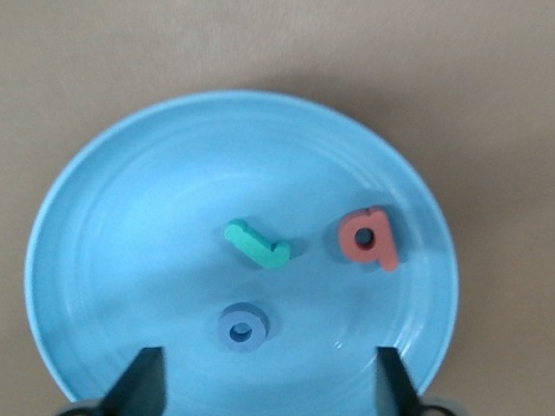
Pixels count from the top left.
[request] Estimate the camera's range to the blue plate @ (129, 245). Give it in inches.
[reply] Approx. 8.9 inches.
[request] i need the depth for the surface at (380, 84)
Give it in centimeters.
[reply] Approx. 20.8 centimeters.
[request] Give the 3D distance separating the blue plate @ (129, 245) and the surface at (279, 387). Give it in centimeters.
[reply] Approx. 10.8 centimeters.
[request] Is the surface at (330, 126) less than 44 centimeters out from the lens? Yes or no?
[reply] Yes.
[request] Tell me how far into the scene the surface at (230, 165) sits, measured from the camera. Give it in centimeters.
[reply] Approx. 21.4 centimeters.
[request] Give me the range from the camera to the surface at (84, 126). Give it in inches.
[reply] Approx. 8.5 inches.
